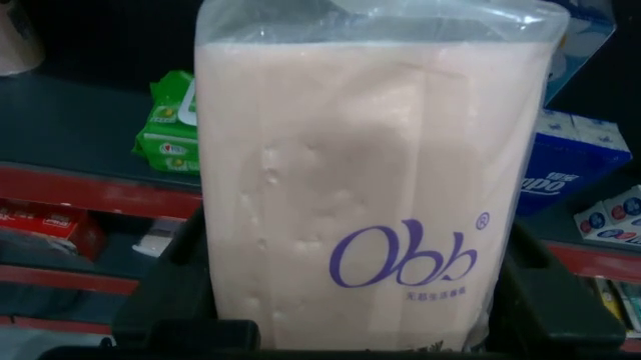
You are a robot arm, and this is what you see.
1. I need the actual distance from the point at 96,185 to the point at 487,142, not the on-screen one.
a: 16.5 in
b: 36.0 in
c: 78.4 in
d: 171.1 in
a
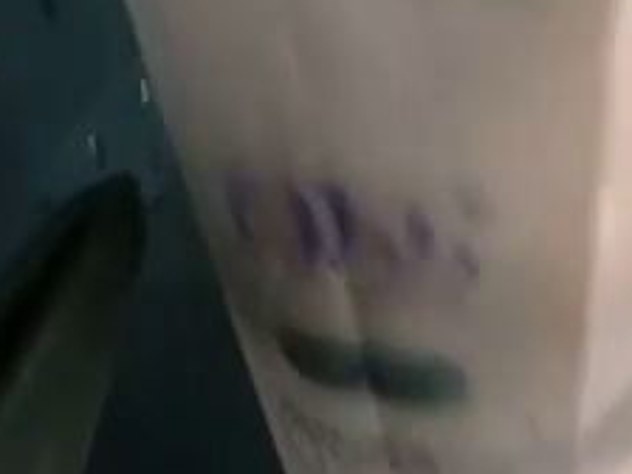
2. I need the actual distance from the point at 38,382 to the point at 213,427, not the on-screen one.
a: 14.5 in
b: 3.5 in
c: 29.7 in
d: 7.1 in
d
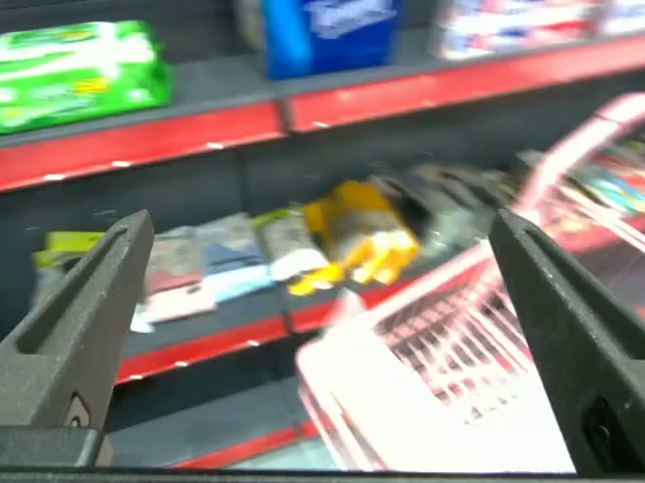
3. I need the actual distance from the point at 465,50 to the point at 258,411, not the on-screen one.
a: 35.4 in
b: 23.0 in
a
